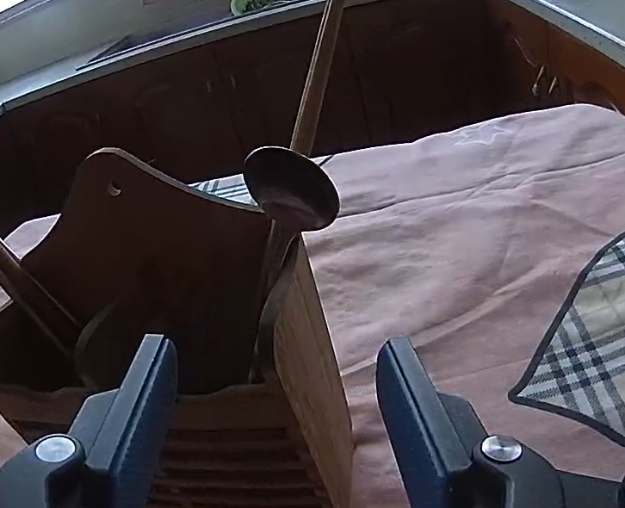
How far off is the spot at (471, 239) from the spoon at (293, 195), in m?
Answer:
About 0.259 meters
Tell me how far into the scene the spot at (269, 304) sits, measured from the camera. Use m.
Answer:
About 0.174 meters
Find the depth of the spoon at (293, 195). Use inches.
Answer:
About 6.5 inches
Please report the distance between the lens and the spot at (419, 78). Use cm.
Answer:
About 133.3 centimeters
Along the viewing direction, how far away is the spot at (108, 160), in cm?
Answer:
About 20.3 centimeters
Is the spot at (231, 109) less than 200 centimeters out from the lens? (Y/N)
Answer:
Y
